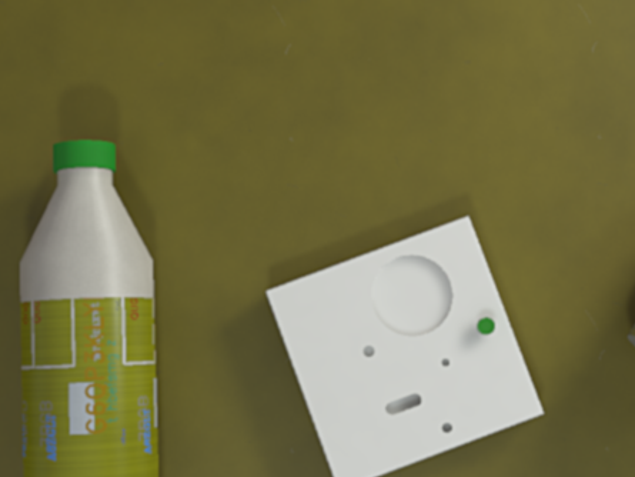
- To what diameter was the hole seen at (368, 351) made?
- about 0.6 cm
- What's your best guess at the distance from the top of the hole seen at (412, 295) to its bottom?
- about 0.3 cm
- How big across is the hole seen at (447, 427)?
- about 0.5 cm
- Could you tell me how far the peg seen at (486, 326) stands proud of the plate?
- about 0.7 cm
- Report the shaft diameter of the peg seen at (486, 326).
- about 0.9 cm
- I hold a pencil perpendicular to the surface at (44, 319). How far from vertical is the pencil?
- about 27°
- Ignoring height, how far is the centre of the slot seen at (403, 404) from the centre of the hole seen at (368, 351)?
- about 3.1 cm
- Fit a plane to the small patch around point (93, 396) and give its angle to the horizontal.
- about 15°
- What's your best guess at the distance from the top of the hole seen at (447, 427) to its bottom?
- about 0.5 cm
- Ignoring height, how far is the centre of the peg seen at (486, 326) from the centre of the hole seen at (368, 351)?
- about 5.9 cm
